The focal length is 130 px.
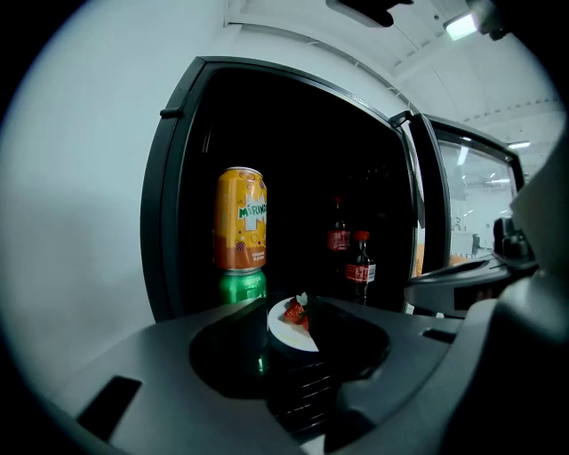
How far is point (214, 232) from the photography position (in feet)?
0.435

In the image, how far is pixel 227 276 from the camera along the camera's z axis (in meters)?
0.127

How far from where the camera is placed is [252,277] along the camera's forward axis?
0.121 meters

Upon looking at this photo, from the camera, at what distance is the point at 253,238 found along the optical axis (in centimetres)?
12.6

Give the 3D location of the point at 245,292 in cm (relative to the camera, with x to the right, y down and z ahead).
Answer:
(-3.7, 6.1, 11.7)

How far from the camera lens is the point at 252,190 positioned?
127 mm

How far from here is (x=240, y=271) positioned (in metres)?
0.118

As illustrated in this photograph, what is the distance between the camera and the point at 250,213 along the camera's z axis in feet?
0.409

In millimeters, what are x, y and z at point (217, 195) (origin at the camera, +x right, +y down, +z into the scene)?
(-68, -33, 124)

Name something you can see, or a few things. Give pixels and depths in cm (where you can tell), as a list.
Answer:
- orange can [239, 217]: 12.1 cm
- green can [241, 285]: 11.6 cm
- plate [286, 330]

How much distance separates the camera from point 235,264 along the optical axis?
0.387 ft
